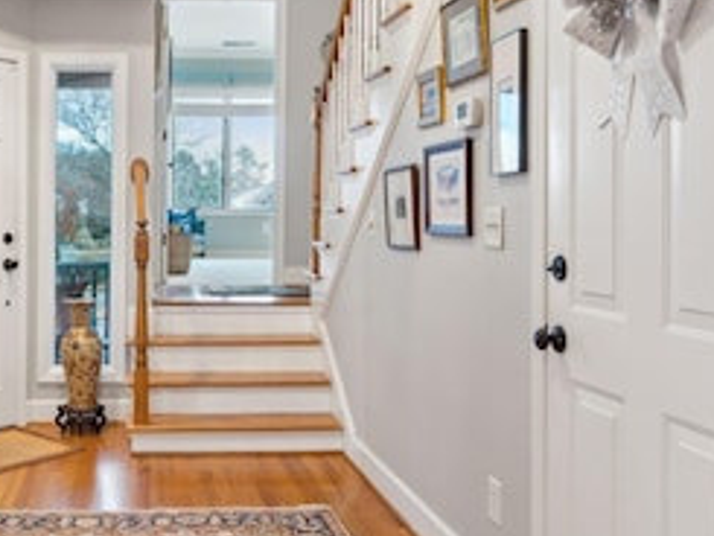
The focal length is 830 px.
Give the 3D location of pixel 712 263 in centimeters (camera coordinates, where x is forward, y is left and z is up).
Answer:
(180, -64, 1)

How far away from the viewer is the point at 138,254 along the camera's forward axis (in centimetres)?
430

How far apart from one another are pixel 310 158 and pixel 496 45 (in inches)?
162

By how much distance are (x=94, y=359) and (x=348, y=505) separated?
1.73m

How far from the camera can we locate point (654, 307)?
77.9 inches

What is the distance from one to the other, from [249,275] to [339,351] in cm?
483

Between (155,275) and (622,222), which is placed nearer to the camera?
(622,222)

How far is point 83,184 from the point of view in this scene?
15.6ft

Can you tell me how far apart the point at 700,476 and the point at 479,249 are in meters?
1.12

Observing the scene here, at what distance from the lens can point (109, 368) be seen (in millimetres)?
4758

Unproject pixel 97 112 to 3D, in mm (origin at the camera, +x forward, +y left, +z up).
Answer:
(4782, 1566, 946)

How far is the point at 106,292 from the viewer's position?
190 inches

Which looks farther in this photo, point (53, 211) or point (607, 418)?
point (53, 211)

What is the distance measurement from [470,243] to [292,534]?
4.23ft

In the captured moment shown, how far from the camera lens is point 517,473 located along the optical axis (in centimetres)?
262

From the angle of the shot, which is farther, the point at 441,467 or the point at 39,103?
the point at 39,103

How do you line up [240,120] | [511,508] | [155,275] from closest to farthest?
[511,508], [155,275], [240,120]

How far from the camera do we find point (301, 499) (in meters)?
3.67

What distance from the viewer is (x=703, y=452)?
1840 mm

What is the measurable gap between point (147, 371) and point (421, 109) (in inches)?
79.0

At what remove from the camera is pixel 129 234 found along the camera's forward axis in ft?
16.0

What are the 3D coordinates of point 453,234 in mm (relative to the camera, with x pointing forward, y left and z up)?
(3011, -292, 119)

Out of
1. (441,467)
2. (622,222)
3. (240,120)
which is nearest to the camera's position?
(622,222)
